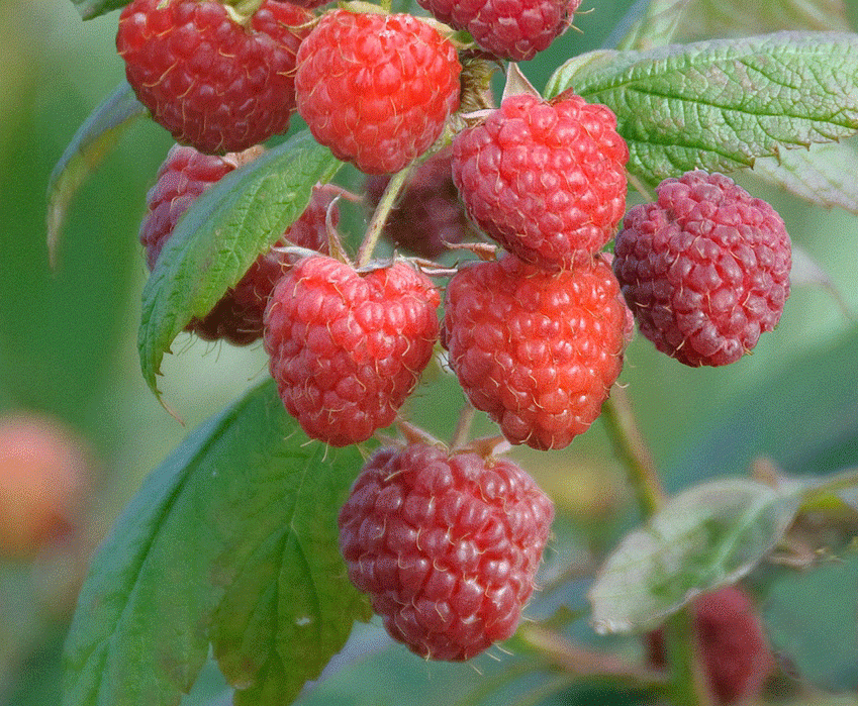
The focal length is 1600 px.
The photo places the blurred leaf seen at x=226, y=239 at a depth of 5.6 in.
The distance from the blurred leaf seen at x=226, y=239 to the surface at x=205, y=113 is 0.6 in.
From the lens, the green stem seen at x=633, y=450 is about 6.7 in away.
The distance from the camera to the surface at x=733, y=497 minus the distance to the dark red raspberry seen at x=445, y=546 comes out to 1.2 in.
In this image, the depth of the surface at x=471, y=361 is roughly 5.4 in.
